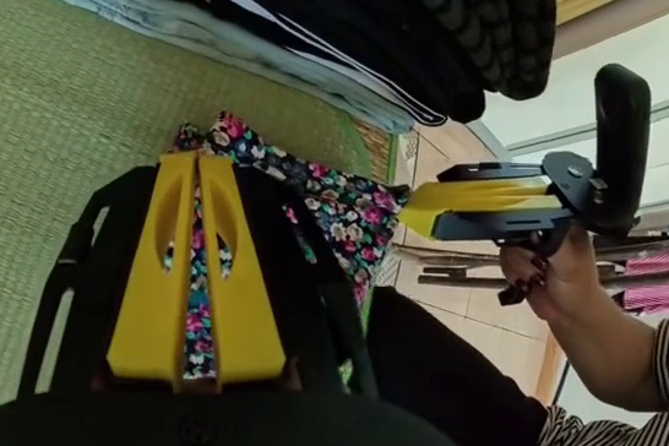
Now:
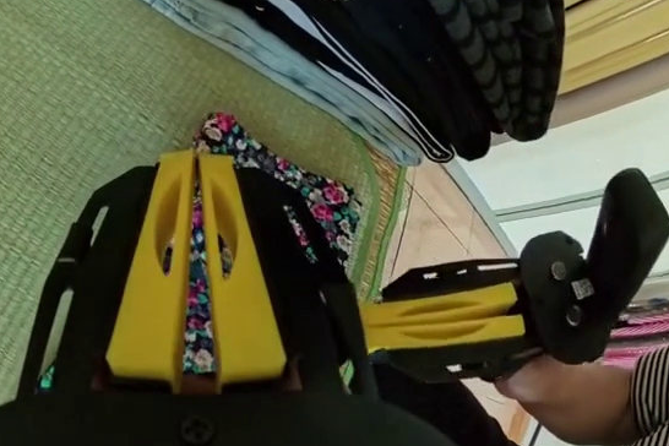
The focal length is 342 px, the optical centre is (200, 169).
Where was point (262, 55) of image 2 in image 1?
[224, 46]
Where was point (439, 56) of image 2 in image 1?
[415, 25]
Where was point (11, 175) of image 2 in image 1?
out of view
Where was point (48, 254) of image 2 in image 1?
[35, 289]
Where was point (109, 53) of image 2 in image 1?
[62, 76]
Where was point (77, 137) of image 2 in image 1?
[43, 172]
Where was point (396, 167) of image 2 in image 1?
[387, 136]
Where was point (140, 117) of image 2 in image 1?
[102, 137]
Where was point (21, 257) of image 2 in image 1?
[12, 297]
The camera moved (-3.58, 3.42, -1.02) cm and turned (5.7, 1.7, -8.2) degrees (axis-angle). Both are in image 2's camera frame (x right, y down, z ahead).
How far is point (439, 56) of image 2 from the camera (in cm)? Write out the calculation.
In image 1: (415, 25)
Lens distortion: too large to triangulate
Depth ≈ 25.9 cm
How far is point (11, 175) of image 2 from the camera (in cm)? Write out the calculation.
In image 1: out of view, so can't triangulate
Depth ≈ 23.6 cm
